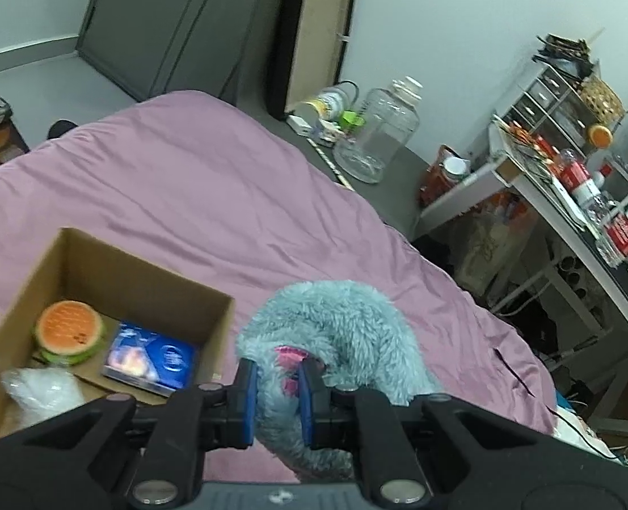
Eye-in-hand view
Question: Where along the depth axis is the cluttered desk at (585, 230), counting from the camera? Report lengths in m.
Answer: about 0.644 m

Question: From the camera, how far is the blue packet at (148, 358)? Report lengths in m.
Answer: about 0.315 m

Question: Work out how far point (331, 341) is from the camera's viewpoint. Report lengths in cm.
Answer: about 15.0 cm

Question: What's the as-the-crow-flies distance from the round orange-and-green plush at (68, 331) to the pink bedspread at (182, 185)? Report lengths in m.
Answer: about 0.265 m

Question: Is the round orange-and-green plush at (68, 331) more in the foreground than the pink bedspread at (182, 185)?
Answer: yes

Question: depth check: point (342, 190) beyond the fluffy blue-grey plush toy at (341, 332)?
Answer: yes

